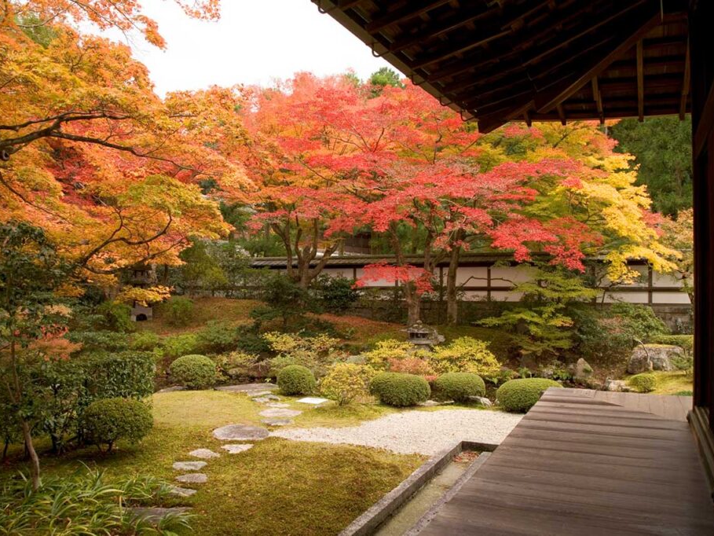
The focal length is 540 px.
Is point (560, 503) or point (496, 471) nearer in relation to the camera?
point (560, 503)

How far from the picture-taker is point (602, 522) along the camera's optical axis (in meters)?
2.17

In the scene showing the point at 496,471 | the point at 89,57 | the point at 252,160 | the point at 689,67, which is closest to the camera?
the point at 496,471

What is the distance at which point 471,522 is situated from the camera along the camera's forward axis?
2147mm

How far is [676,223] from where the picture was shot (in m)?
12.2

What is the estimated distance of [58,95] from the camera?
16.0ft

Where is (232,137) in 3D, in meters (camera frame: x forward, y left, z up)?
(5.94, 1.37, 1.44)

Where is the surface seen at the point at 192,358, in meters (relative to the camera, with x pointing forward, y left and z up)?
(11.24, 3.41, -1.88)

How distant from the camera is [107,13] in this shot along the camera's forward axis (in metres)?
5.07

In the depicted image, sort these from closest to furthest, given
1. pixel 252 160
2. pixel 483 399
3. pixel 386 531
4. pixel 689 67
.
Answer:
1. pixel 689 67
2. pixel 386 531
3. pixel 483 399
4. pixel 252 160

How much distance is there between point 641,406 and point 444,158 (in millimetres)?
8099

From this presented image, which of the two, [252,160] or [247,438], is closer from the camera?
[247,438]

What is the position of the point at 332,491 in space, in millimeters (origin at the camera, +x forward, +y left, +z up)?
(4983, 224, -2061)

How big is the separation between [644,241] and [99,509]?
11.5 m

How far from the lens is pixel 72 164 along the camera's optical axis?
1207cm

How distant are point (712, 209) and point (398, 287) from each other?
42.4ft

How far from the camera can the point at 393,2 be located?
2.44 meters

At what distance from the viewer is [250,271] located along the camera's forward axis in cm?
1756

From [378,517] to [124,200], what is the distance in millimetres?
4423

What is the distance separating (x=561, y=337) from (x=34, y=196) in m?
10.9

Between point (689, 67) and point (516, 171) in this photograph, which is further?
point (516, 171)

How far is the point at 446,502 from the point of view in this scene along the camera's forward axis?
2.35 m

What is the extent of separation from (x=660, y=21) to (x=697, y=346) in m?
1.82
